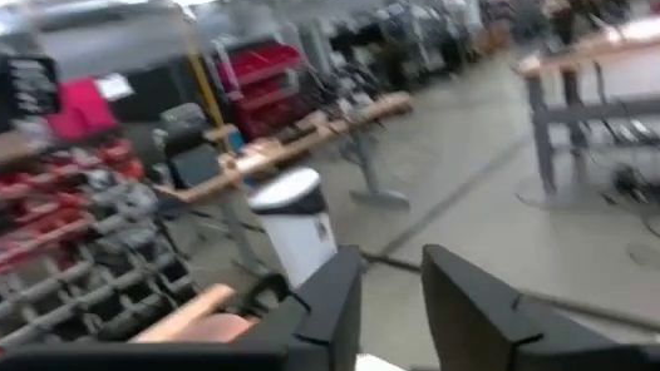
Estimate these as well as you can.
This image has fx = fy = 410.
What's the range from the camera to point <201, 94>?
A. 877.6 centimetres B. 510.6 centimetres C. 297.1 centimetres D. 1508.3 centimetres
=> B
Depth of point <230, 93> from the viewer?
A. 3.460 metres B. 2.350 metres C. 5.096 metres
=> C
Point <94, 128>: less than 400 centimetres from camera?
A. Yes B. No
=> A
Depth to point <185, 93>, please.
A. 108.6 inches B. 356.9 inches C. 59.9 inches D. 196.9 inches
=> D
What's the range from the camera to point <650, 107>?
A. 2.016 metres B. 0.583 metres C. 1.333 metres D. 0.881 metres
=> A
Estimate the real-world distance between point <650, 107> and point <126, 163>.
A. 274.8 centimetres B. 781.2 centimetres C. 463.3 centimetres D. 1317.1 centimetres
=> A
